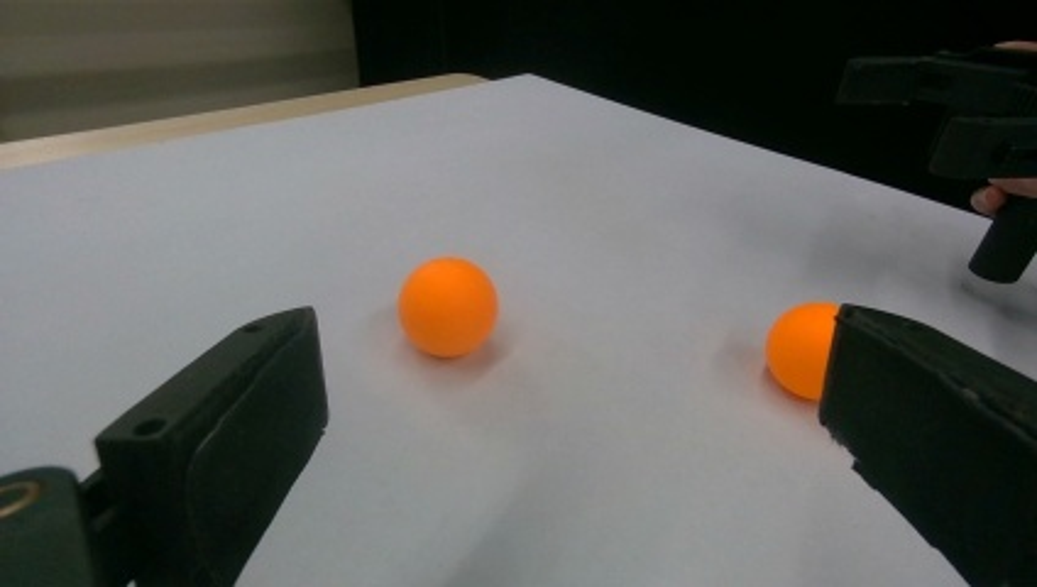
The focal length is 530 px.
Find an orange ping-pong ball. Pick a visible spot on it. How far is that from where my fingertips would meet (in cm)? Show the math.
Where the fingertips would meet: pixel (564, 329), depth: about 11.4 cm
Orange ping-pong ball: pixel (448, 294), depth: about 20.0 cm
Ahead = object depth - fingertip depth = 20.0 - 11.4 = 8.6 cm
Right of the fingertips: about -3.6 cm
Down from the fingertips: about -0.7 cm
Distance = sqrt(ahead^2 + right^2 + down^2) = sqrt(8.6^2 + (-3.6)^2 + (-0.7)^2) = 9.3 cm
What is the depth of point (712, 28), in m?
0.83
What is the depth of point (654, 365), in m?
0.23
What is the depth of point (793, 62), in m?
0.77
